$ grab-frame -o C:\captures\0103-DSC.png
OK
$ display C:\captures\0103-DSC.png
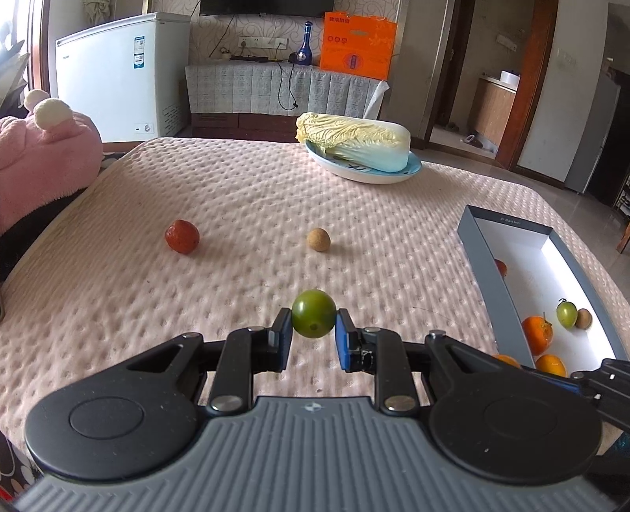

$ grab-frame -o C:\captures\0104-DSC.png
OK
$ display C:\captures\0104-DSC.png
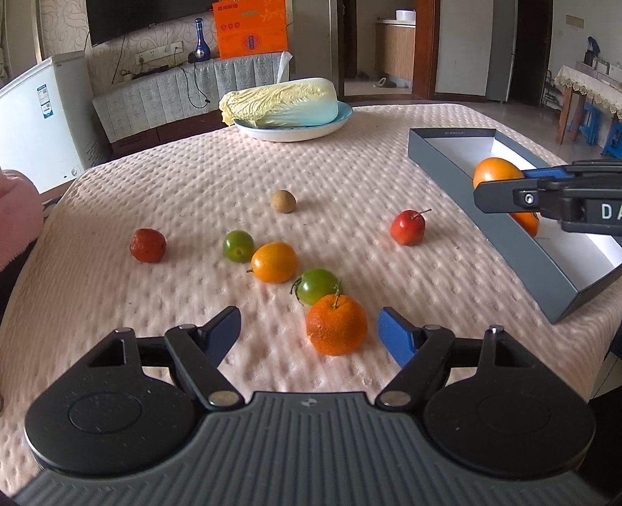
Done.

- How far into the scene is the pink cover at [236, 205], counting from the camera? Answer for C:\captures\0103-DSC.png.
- 35.4 centimeters.
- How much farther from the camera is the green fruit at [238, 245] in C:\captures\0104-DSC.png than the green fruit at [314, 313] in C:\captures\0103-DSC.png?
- 8.7 centimeters.
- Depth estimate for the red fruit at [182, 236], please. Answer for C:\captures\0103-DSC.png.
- 26.3 centimeters.
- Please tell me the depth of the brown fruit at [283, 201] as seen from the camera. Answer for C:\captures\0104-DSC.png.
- 28.0 centimeters.
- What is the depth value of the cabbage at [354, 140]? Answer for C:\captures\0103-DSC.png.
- 44.0 centimeters.
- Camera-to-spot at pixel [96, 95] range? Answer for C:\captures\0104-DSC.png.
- 141.9 centimeters.
